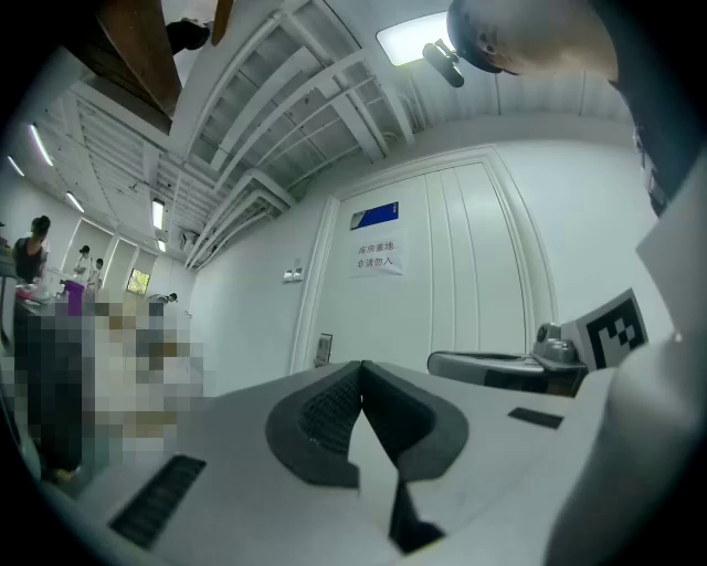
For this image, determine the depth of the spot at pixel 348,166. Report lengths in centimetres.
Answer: 121.8 centimetres.
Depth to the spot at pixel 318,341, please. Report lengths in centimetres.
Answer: 78.8 centimetres.
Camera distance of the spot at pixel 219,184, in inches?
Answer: 48.0 inches.
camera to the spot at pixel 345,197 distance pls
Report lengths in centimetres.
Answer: 107.1 centimetres.
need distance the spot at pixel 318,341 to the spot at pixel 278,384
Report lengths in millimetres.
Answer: 774 millimetres.
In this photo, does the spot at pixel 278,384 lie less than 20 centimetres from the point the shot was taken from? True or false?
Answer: True.
